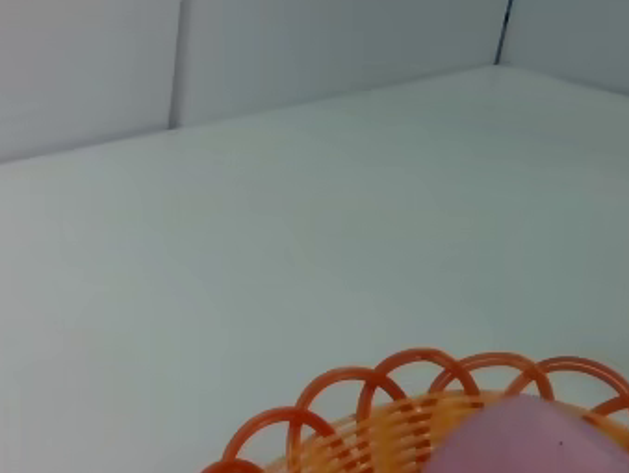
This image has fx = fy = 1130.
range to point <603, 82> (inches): 34.1
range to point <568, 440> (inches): 10.7
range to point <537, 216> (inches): 23.4
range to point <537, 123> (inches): 30.1
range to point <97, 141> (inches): 23.5
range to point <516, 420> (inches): 10.9
